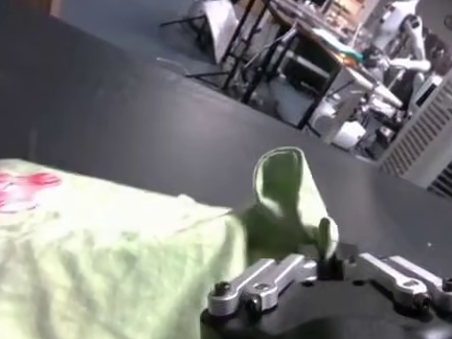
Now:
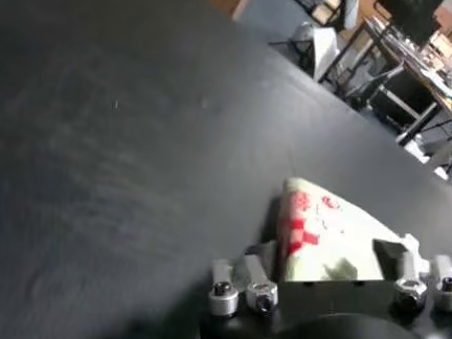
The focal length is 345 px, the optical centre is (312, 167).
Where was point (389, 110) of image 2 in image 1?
[303, 75]
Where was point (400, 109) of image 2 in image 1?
[312, 73]
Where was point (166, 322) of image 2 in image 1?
out of view
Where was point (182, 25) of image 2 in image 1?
out of view
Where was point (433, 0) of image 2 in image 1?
out of view
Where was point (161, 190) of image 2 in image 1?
out of view
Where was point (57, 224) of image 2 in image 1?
out of view
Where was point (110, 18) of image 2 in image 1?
out of view
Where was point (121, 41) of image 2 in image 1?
out of view
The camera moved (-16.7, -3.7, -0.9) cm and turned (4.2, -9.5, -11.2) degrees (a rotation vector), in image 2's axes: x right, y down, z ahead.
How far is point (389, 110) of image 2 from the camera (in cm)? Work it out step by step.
In image 1: (303, 75)
Lens distortion: small
Corrected for the turn = (303, 75) rotated by (-4.2, 9.5, 11.2) degrees = (375, 106)
Disparity in x = 375 - 389 = -14 px
Pixels from centre = 375 - 312 = 63 px
Depth = (focal length * move right - pixels from centre * move ahead) / disparity = (345 * (-16.7) - 63 * (-0.9)) / (-14) = (-5761.5 - (-56.7)) / (-14) = -5704.8 / (-14) = 407.5 cm
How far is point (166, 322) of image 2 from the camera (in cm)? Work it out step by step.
In image 1: out of view, so can't triangulate
Depth by eye: about 17.5 cm
